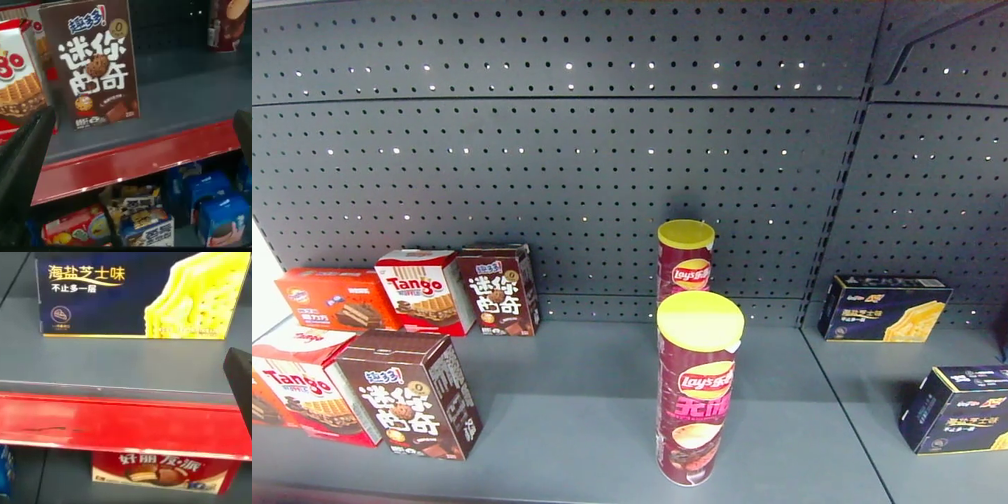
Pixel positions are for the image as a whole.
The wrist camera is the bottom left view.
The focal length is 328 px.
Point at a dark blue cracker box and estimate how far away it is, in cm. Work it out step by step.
Location: (145, 269)
Opposite edges: (35, 262), (249, 267)
Apparent size = √((249 - 35)² + (267 - 262)²) = 214 px
True size ≈ 17.2 cm
Depth = focal length · true size / apparent size = 328 · 17.2 / 214 = 26.4 cm
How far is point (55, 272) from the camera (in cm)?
27.2
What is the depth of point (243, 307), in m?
0.350
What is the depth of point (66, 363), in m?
0.279
